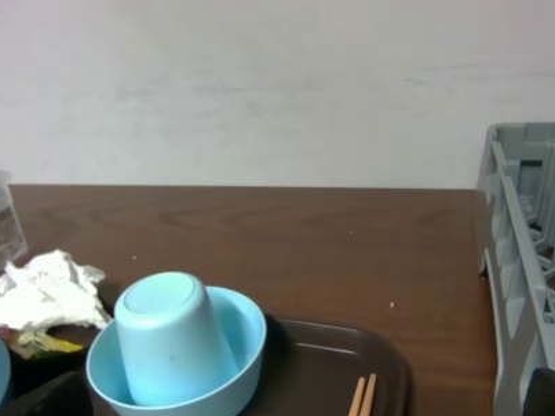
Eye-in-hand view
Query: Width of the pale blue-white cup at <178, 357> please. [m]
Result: 0.060 metres
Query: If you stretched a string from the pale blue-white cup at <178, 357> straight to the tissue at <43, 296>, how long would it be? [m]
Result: 0.197 metres
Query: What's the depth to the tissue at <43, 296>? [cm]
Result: 39.1 centimetres
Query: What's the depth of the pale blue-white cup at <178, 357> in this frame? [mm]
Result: 267 millimetres
